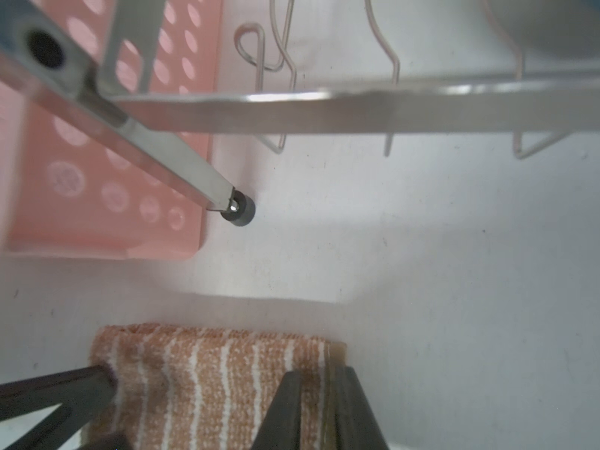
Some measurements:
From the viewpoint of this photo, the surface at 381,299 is 11.7 cm away.
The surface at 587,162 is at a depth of 11.2 cm.
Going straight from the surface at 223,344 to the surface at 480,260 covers 11.8 cm.
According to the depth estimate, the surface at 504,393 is 10.3 cm from the camera.
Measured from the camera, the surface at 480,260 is 11.2 cm away.
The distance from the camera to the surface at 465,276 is 11.2 cm.
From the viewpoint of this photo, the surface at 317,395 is 10.3 cm away.
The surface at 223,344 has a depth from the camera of 11.0 cm.
